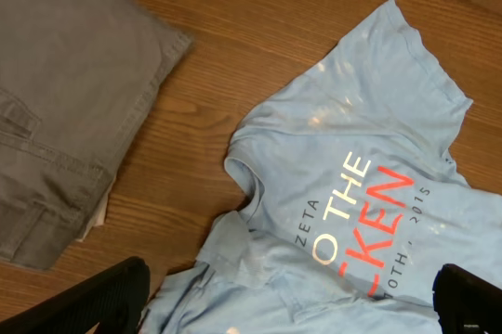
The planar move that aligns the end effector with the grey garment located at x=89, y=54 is 18.1 centimetres left and 4.6 centimetres up.
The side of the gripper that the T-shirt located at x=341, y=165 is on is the right.
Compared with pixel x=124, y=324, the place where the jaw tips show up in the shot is higher.
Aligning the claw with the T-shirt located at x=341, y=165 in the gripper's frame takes 6.0 centimetres right and 9.3 centimetres down.
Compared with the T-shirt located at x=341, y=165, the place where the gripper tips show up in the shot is lower.
